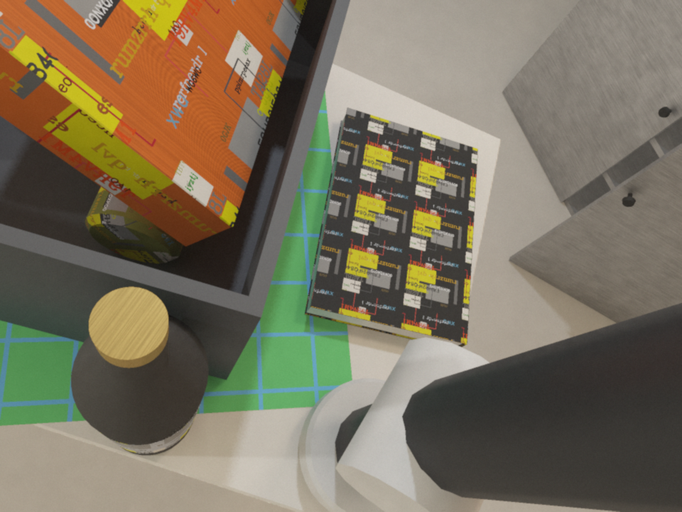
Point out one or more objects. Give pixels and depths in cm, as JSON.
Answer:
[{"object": "bottle", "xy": [139, 372], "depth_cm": 24.6}]

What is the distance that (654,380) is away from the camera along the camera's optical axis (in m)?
0.17

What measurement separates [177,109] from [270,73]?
0.13 metres

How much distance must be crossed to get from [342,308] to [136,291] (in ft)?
1.09

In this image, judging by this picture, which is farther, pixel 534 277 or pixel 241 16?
pixel 534 277

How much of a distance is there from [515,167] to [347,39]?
69.8 centimetres

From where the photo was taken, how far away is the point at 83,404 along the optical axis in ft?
0.98

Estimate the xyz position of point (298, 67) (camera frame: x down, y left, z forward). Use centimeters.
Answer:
(-22.9, 5.2, 67.1)

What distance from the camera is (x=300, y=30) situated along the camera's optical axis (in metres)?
0.63

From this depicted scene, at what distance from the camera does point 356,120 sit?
2.089ft

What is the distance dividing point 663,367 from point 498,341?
1.44 m

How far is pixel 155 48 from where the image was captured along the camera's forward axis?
1.244 feet

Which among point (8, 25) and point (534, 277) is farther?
point (534, 277)

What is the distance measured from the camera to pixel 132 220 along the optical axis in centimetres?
45.7

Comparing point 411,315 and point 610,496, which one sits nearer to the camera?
point 610,496

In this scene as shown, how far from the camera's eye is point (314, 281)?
0.56 metres

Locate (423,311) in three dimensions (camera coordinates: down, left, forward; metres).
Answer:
(0.058, -0.086, 0.570)

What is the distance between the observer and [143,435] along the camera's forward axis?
1.004 ft
